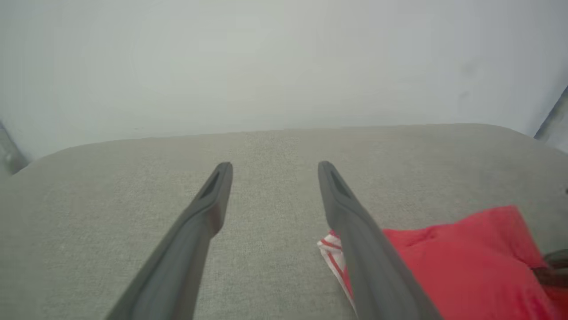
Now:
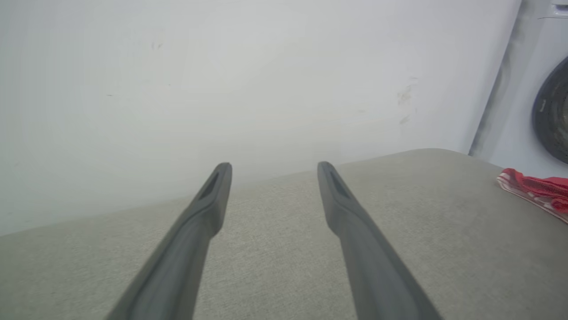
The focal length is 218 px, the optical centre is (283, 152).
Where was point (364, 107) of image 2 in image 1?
[424, 73]
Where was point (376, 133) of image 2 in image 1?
[431, 102]
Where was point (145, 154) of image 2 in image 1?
[217, 93]
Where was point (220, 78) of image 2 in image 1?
[288, 29]
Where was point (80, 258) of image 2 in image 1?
[180, 155]
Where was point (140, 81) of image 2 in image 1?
[220, 26]
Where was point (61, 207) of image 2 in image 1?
[149, 130]
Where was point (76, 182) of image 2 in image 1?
[162, 111]
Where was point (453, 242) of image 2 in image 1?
[488, 190]
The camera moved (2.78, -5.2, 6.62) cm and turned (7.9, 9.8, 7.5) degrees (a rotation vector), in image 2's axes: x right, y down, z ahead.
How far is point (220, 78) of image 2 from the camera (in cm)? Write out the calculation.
Match in image 1: (288, 29)
Lens distortion: small
Corrected for the turn = (288, 29) rotated by (-7.9, -9.8, -7.5) degrees = (238, 67)
Parallax in x = 238 − 220 = 18 px
Pixels from centre = 238 − 283 = -45 px
Depth = (focal length × move right − pixels from centre × move ahead) / parallax = (218 × 2.78 − (-45) × 6.62) / 18 = (606.04 − (-297.9)) / 18 = 903.94 / 18 = 50.2 cm
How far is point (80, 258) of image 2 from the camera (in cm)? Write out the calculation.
Match in image 1: (180, 155)
Lens distortion: too large to triangulate
Estimated depth ≈ 25.3 cm
